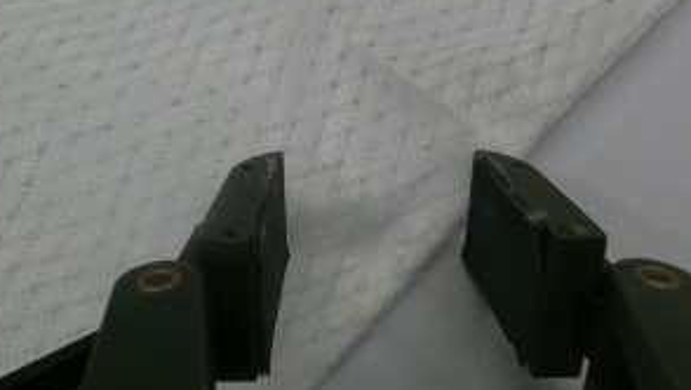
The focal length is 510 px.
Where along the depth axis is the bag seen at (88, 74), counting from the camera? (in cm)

16.3 centimeters

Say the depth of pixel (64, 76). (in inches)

6.4 inches

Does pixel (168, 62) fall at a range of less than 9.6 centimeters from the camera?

nope

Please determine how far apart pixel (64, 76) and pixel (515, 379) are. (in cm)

16.0 centimeters

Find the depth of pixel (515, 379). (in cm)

11.8 centimeters

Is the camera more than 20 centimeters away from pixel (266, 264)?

nope

